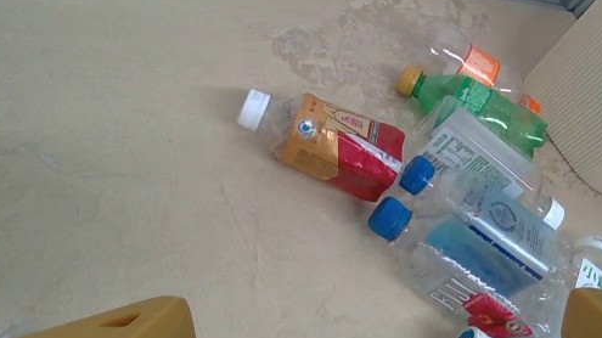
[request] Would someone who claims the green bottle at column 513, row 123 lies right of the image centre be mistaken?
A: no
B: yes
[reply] A
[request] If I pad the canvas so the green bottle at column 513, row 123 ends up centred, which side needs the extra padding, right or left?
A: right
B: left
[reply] A
